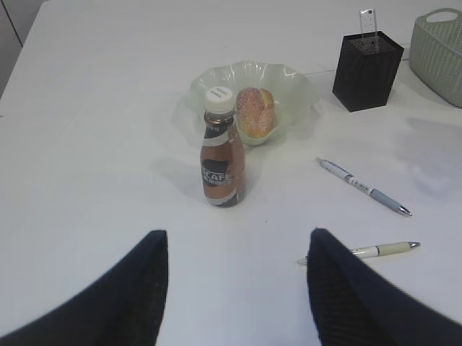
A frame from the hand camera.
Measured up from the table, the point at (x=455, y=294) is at 0 millimetres.
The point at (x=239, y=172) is 62 millimetres above the table.
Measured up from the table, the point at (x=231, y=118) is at 139 millimetres.
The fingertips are 272 millimetres off the table.
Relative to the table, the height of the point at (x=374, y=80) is 59 millimetres.
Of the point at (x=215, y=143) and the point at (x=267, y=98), the point at (x=215, y=143) is higher.
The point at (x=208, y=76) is 50 millimetres above the table.
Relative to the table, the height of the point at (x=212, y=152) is 97 millimetres.
